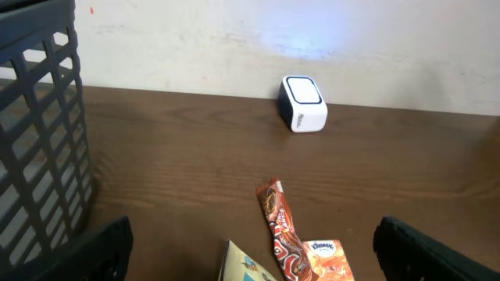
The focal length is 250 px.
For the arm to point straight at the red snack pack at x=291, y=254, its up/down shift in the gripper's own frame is 7.4 inches down.
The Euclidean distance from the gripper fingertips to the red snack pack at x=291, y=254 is 9.5 inches.
